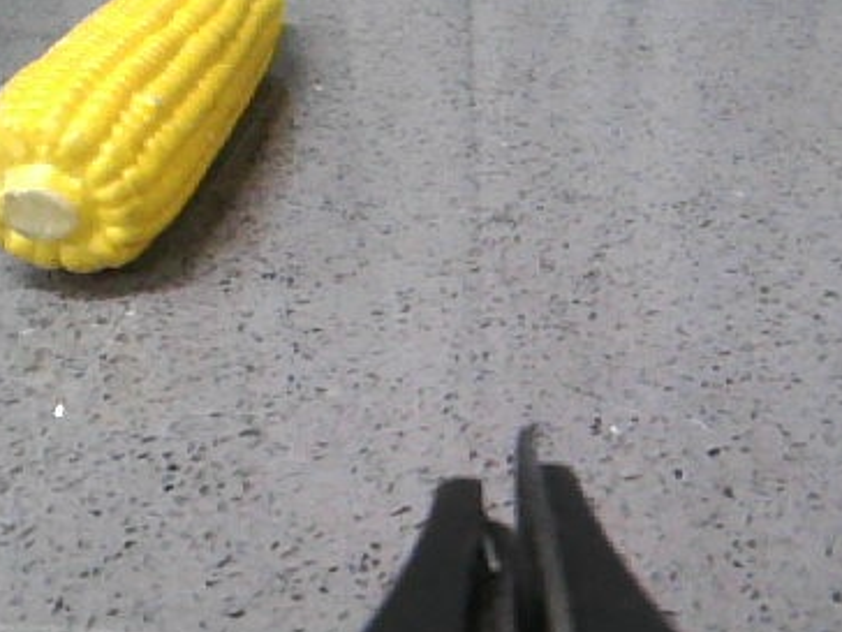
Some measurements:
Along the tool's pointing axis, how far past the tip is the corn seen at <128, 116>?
16.5 cm
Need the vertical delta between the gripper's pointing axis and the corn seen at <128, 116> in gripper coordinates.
Up by 0.5 cm
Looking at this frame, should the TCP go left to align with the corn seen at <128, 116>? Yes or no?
Yes
